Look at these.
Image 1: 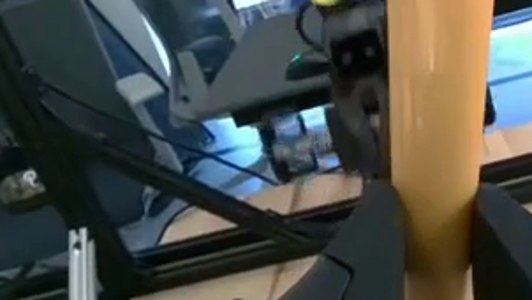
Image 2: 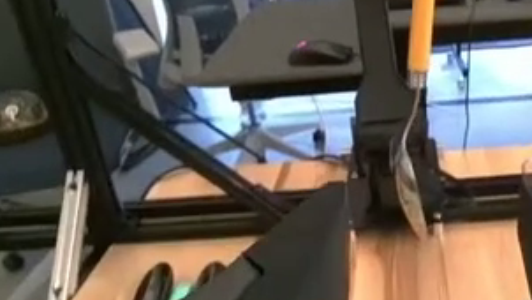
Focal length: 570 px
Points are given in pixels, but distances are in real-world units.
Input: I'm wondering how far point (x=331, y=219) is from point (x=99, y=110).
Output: 680 mm
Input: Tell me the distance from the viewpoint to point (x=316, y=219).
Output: 86 mm
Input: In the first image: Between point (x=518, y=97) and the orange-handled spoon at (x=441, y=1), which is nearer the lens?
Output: The orange-handled spoon at (x=441, y=1)
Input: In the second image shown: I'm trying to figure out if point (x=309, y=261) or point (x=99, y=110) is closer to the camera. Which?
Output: Point (x=309, y=261)
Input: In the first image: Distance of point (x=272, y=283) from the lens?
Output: 667 mm
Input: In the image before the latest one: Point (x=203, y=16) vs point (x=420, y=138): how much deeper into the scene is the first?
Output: 2208 mm
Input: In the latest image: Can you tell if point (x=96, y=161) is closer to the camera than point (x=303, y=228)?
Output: No
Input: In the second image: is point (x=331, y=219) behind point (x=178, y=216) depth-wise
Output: No
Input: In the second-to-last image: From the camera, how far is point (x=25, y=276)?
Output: 859 mm
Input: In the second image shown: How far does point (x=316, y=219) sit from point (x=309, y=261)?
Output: 14 mm
